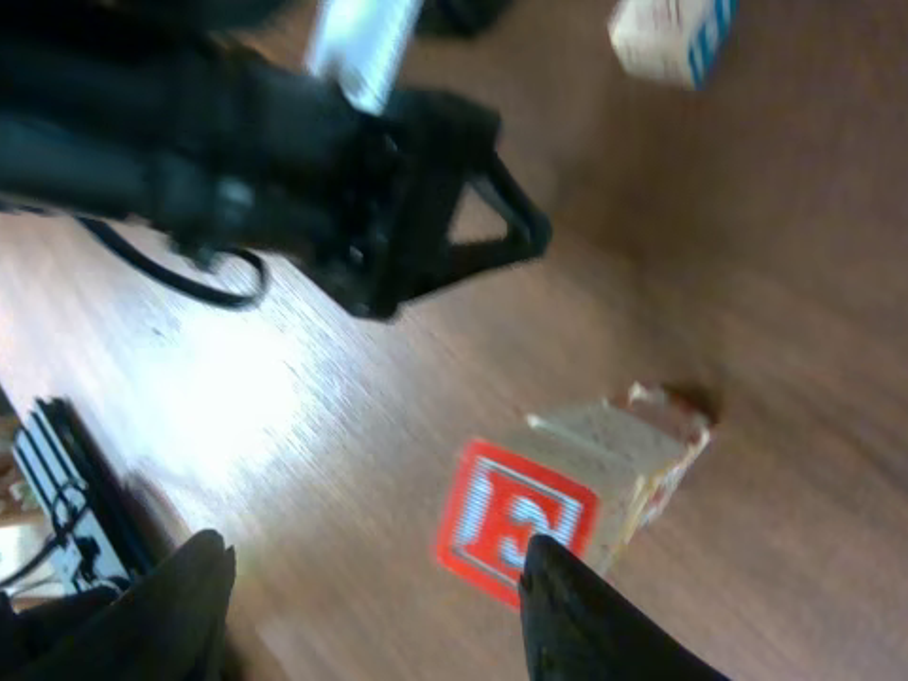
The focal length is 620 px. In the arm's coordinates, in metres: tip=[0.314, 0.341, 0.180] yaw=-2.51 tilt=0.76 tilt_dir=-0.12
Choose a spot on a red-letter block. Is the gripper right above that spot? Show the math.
Red-letter block: at (513, 502)
Where the gripper would land: (483, 516)
Error right in the image ≈ 0.006 m
Error up in the image ≈ 0.003 m
Image right, in the arm's axes = (cos(yaw), sin(yaw)) = (cos(-2.51), sin(-2.51)) = (-0.807, -0.590)
Image up, in the arm's axes = (-sin(yaw), cos(yaw)) = (0.590, -0.807)
Move = error right * image right + error up * image up = 0.006 * (-0.807, -0.590) + 0.003 * (0.590, -0.807) = (-0.003, -0.006) m
Target = tip + move = (0.314, 0.341) + (-0.003, -0.006) = (0.311, 0.335) m
Distance to move = sqrt((-0.003)^2 + (-0.006)^2) = 0.007 m
Lined up (within 0.02 m)? 0.007 < 0.02, so yes
